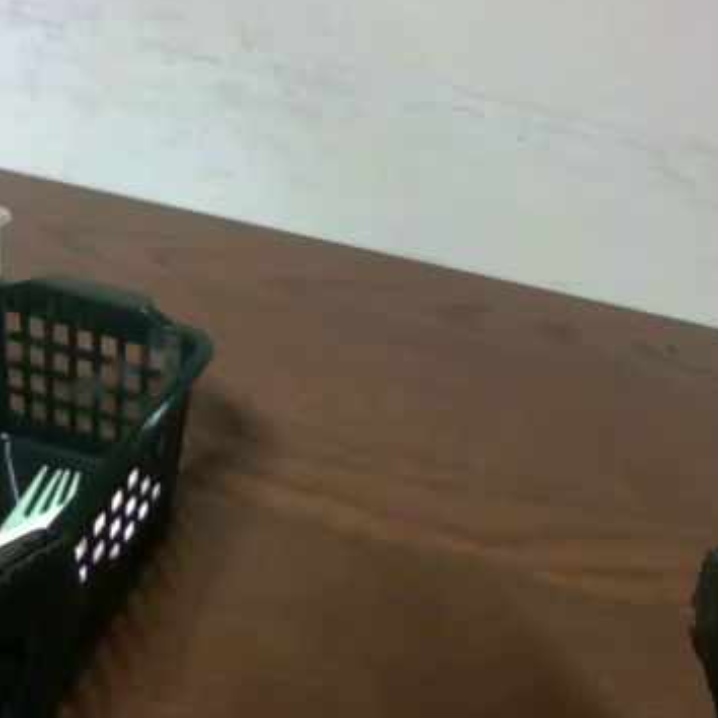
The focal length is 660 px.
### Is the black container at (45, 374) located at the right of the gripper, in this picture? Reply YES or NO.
NO

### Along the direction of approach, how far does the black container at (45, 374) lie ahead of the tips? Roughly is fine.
0.21 m forward.

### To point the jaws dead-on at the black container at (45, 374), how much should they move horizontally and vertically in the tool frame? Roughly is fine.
0.16 m left / 0.07 m down.

